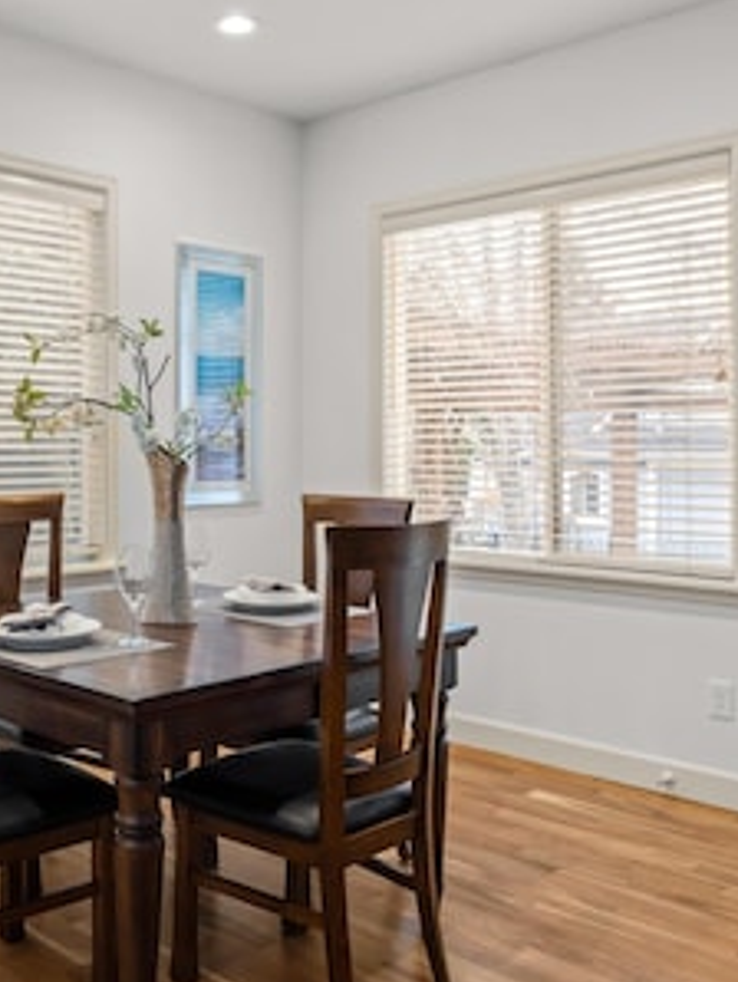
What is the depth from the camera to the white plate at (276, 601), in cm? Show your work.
Opposite edges: (222, 596), (319, 605)
Real size parallel to the image plane: about 27.1 cm
Apparent size = sqrt((319 - 222)^2 + (605 - 596)^2) = 97 px
Focal length: about 1080 px
Depth = focal length * real size / apparent size = 1080 * 27.1 / 97 = 301.7 cm
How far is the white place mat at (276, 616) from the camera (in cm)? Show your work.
Opposite edges: (221, 612), (320, 610)
Real size parallel to the image plane: about 26.3 cm
Apparent size = sqrt((320 - 221)^2 + (612 - 610)^2) = 99 px
Depth = focal length * real size / apparent size = 1080 * 26.3 / 99 = 286.9 cm
